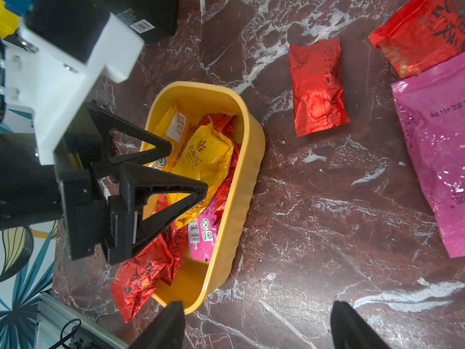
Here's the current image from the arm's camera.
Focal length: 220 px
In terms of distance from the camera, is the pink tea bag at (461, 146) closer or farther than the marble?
closer
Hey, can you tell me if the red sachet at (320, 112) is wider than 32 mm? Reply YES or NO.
YES
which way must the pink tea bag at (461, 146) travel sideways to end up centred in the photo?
left
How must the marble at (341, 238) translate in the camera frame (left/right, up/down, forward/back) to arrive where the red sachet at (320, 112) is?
24 mm to the left / 121 mm up / 5 mm back
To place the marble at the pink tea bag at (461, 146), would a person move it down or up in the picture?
up
